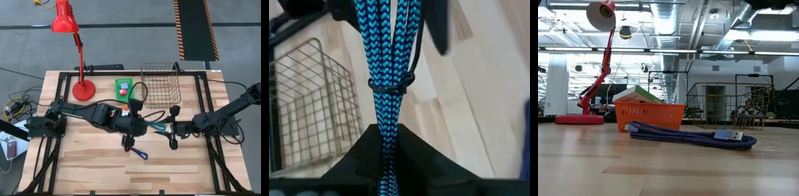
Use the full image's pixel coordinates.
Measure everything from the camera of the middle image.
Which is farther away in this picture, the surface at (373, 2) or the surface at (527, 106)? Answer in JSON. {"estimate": "surface at (527, 106)"}
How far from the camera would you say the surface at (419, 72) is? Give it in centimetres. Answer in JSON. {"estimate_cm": 43}
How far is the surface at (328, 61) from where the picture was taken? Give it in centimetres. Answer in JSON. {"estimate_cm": 52}
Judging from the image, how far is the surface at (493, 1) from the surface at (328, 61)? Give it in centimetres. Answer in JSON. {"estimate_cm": 35}
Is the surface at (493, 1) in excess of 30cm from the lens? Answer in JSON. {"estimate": true}
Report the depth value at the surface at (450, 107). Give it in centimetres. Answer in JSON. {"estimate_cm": 40}
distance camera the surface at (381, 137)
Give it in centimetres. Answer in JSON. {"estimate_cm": 9}
